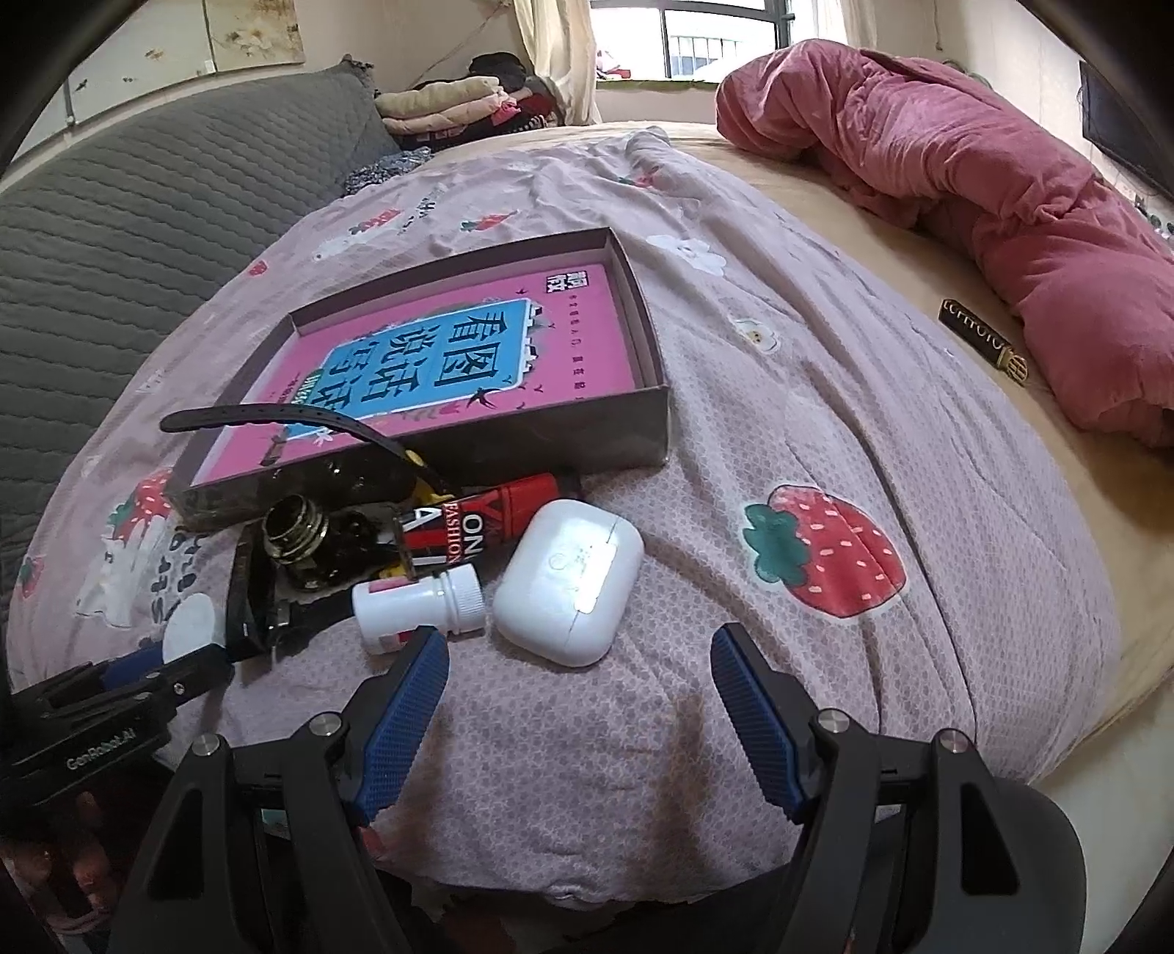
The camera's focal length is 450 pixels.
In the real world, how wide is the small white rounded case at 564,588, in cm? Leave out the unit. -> 4.3
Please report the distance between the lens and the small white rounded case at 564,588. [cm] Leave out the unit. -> 15.1
